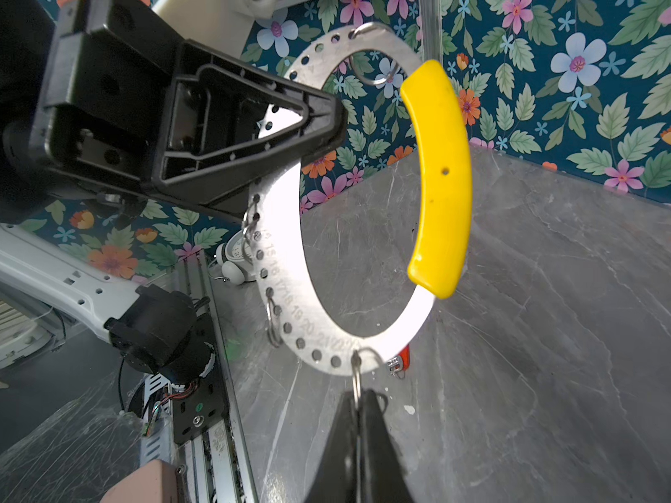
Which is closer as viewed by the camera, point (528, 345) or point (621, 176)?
point (528, 345)

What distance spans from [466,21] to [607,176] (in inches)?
17.04

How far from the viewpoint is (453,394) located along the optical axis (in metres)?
0.332

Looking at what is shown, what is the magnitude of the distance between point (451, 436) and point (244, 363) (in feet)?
0.998

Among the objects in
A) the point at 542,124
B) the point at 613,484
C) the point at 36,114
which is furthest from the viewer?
the point at 542,124

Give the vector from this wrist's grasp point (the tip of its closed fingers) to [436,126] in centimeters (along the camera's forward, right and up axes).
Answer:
(0.0, 2.9, 8.9)

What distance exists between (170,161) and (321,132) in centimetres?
6.2

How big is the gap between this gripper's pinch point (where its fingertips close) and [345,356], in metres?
0.015

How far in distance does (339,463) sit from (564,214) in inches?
22.71

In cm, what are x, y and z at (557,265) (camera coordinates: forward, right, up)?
(40.4, 33.7, -1.9)

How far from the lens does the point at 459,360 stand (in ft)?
1.169

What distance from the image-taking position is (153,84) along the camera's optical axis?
123mm

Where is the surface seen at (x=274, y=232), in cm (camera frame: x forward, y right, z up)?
(12.2, -2.5, 0.8)

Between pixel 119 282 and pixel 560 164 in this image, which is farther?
pixel 560 164

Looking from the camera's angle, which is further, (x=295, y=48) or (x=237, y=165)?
(x=295, y=48)

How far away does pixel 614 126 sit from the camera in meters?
0.453

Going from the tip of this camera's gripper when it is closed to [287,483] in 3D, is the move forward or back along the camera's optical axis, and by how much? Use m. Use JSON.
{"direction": "back", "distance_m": 0.033}

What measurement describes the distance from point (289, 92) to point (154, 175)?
2.50 inches

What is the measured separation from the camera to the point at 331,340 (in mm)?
107

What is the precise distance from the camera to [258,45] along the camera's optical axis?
575 mm

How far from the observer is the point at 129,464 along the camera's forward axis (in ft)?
1.290

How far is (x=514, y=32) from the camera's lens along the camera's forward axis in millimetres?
529

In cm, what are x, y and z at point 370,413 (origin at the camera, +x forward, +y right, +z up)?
(8.2, 1.0, -4.3)

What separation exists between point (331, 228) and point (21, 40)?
1.740 feet

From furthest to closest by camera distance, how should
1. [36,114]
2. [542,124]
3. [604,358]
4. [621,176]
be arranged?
[542,124], [621,176], [604,358], [36,114]

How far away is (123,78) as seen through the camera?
0.380 feet

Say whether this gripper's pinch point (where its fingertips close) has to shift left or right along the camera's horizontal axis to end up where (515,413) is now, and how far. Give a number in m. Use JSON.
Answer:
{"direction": "right", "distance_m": 0.191}
